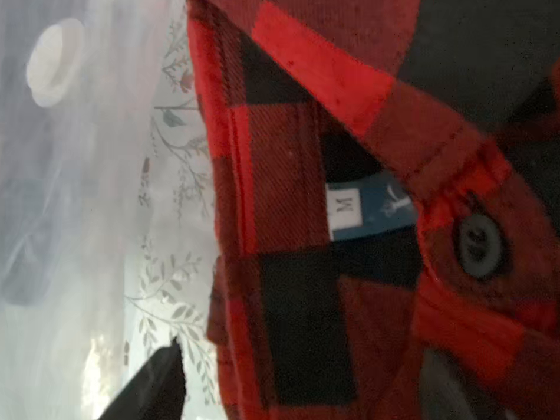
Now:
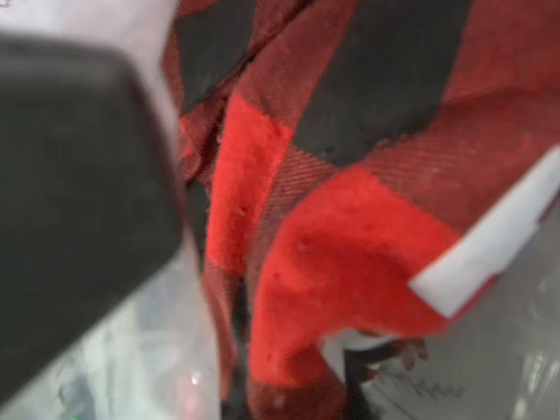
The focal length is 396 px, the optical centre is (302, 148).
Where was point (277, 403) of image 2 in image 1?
moved
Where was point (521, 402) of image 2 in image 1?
out of view
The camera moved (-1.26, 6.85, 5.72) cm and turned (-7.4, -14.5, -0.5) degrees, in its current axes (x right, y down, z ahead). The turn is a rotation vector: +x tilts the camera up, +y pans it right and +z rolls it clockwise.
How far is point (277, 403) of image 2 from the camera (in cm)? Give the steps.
Match in image 1: it moved, so can't triangulate
Depth ≈ 7.0 cm
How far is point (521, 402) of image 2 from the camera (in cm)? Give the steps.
Match in image 1: out of view, so can't triangulate
Depth ≈ 8.4 cm
